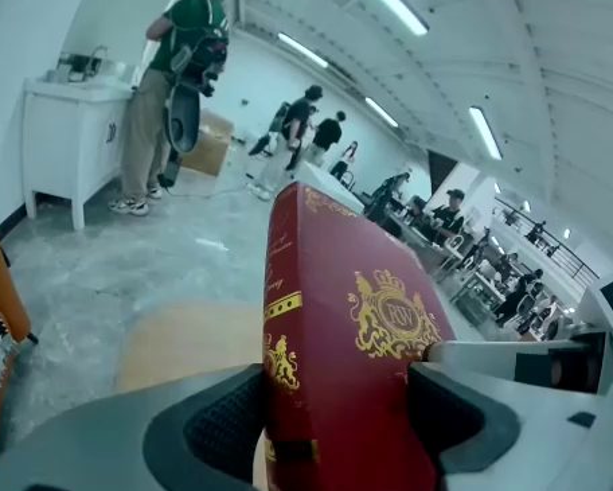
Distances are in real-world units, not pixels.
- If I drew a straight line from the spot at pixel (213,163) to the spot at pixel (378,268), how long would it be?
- 9.4 ft
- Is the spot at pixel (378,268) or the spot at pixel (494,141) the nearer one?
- the spot at pixel (378,268)
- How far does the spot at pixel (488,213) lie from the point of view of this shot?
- 13.9 ft
